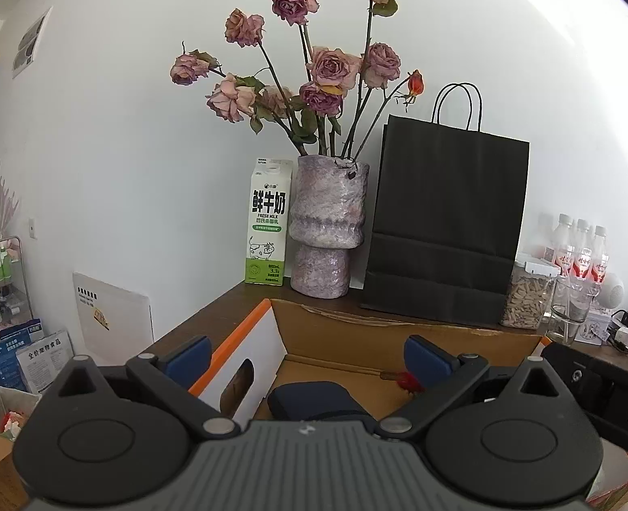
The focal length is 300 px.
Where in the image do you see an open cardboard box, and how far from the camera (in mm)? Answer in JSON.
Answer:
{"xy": [351, 341], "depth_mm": 318}

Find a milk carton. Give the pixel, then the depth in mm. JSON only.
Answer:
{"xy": [268, 227], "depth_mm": 549}

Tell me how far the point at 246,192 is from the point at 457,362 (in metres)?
0.615

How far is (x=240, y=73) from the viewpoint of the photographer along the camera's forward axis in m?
0.590

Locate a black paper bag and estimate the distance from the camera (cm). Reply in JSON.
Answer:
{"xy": [444, 227], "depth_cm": 46.7}

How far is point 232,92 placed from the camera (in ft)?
1.237

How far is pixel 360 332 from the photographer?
31.4 centimetres

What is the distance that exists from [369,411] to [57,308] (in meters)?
1.372

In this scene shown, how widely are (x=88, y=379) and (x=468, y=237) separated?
0.512 meters

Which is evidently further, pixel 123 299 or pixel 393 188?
pixel 123 299

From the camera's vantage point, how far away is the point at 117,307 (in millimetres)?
828

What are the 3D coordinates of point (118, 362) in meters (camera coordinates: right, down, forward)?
(-0.719, 0.391, 0.893)

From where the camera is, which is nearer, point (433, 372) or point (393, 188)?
point (433, 372)

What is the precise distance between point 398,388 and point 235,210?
1.697ft

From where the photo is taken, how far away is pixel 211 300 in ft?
2.396

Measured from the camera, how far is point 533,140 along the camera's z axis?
47.8 cm

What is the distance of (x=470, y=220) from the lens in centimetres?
45.2

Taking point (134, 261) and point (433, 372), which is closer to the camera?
point (433, 372)

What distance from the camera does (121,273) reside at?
0.797 metres

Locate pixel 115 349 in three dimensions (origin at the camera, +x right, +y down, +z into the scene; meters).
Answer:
(-0.713, 0.335, 0.879)

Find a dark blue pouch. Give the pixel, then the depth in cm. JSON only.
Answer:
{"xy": [313, 399], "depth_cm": 22.4}

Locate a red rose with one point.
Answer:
(408, 383)
